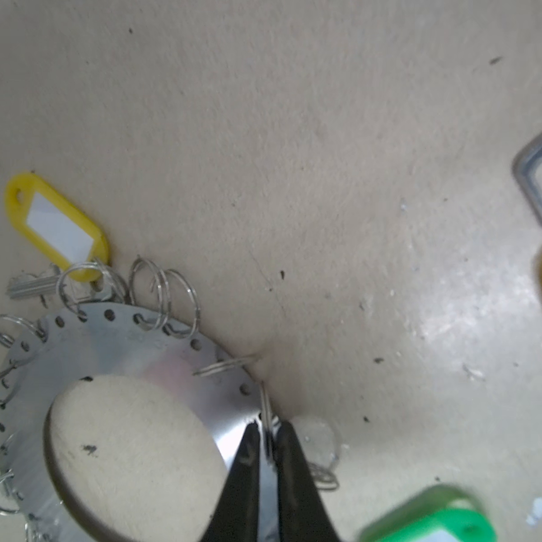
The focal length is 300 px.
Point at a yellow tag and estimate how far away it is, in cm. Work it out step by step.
Position in the image: (51, 222)
Edges: (8, 184), (91, 259)
Span in pixels = √((91 − 8)² + (259 − 184)²) = 112 px
Physical span ≈ 4.2 cm
Distance = focal length × physical span ÷ span in pixels = 300 × 4.2 ÷ 112 = 11.2 cm
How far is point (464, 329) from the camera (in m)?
0.088
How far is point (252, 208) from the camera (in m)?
0.096
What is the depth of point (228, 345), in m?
0.108
